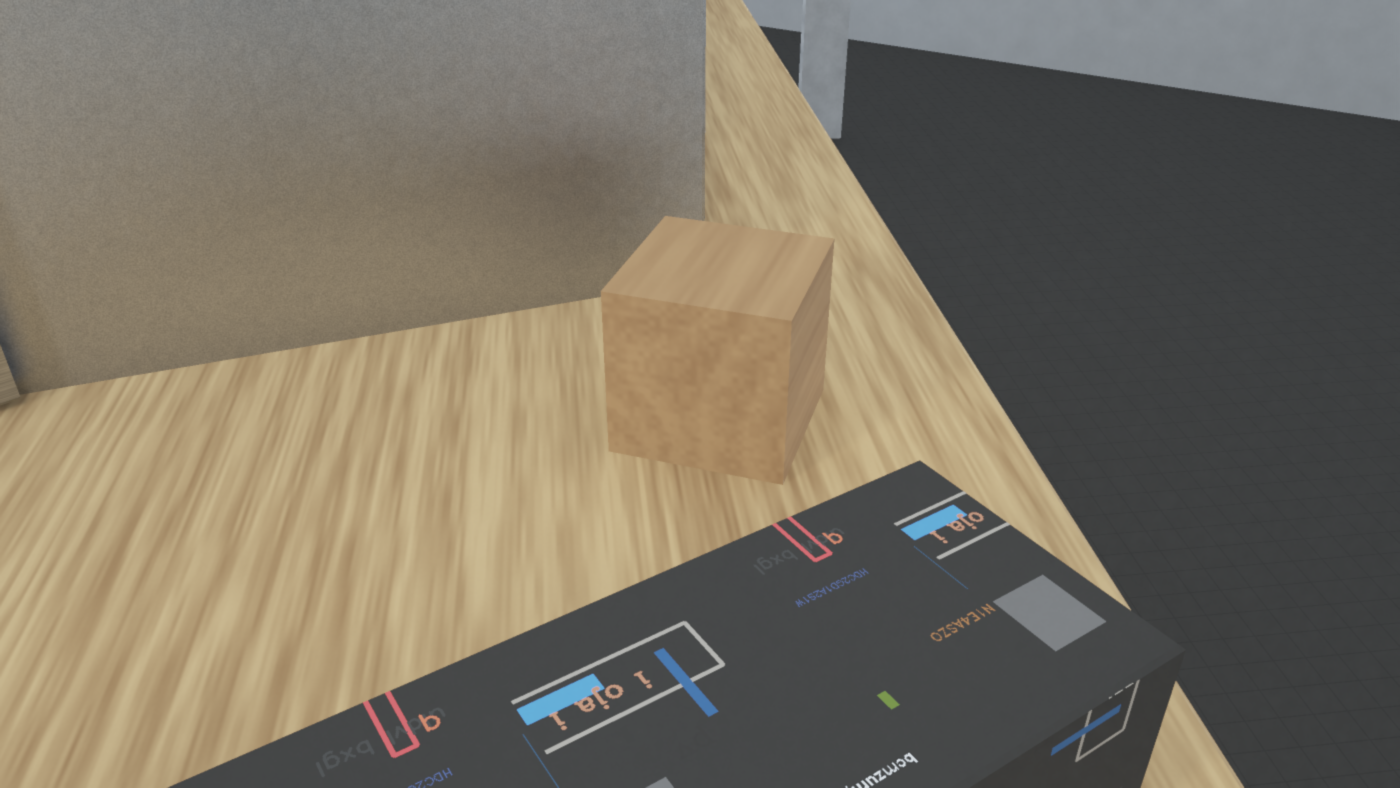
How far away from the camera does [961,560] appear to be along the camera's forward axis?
16.4 cm

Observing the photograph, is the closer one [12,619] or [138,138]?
[12,619]

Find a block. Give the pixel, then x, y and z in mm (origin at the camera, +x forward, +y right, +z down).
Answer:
[717,346], at (231, 4, -10)

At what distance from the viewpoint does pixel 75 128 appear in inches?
9.79

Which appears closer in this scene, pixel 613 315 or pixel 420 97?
pixel 613 315

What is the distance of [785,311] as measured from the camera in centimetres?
22.6

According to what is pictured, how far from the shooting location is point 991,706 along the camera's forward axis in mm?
141

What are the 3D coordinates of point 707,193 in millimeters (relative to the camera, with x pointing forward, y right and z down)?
(382, 3, -68)

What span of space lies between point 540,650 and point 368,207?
0.548 feet

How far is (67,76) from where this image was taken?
24.3cm

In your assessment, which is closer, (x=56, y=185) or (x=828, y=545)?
(x=828, y=545)

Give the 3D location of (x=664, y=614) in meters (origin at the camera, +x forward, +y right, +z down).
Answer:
(0.155, -0.005, 0.030)

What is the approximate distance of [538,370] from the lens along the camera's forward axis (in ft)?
0.93

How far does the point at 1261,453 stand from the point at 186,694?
68.02 inches

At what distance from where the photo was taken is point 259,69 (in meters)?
0.26

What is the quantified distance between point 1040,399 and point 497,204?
160.1cm

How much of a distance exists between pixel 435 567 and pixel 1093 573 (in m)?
0.13

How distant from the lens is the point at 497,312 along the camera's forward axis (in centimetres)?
30.9
